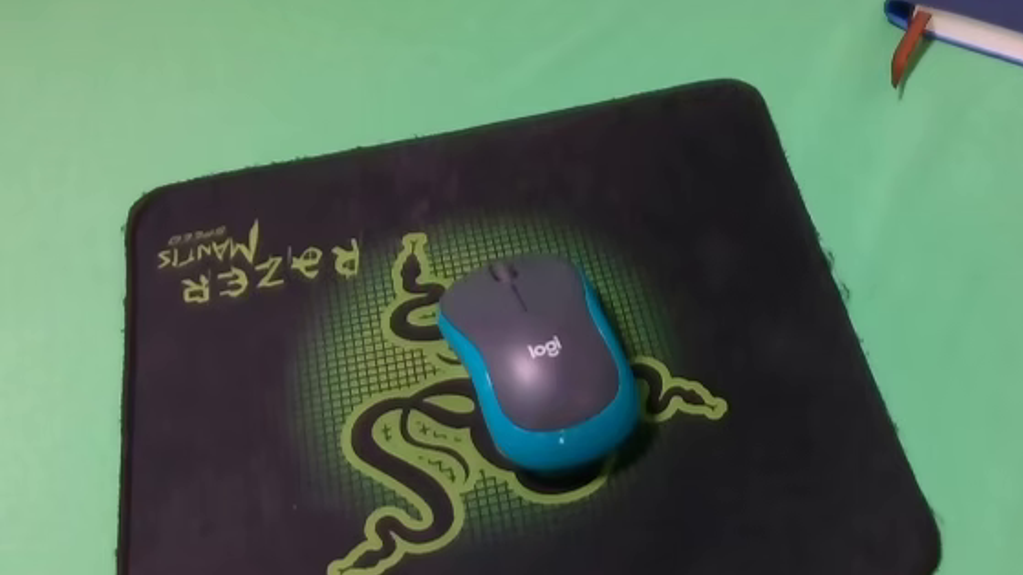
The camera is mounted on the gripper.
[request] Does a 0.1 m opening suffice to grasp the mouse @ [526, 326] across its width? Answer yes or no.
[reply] yes
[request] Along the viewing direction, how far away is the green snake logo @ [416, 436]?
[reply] 0.391 m
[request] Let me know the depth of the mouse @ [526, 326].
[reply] 0.371 m
